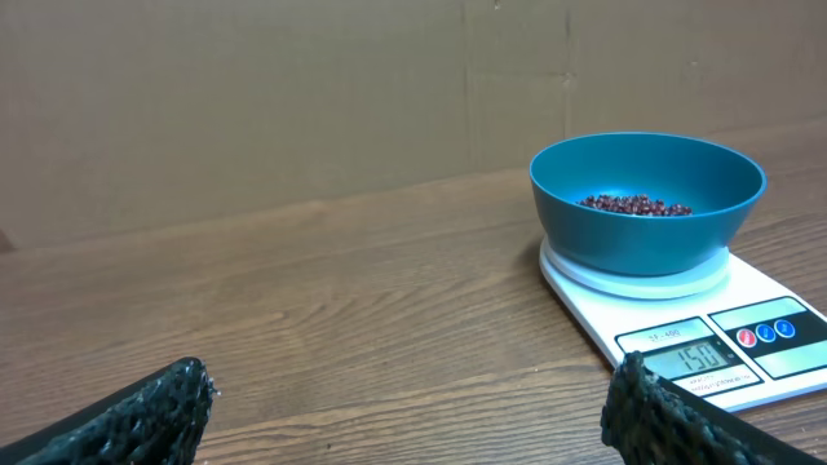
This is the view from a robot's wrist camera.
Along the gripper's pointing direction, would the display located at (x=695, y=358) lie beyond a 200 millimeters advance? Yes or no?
no
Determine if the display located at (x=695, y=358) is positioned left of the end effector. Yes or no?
no
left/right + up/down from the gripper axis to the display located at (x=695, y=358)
185 millimeters right, 122 millimeters down
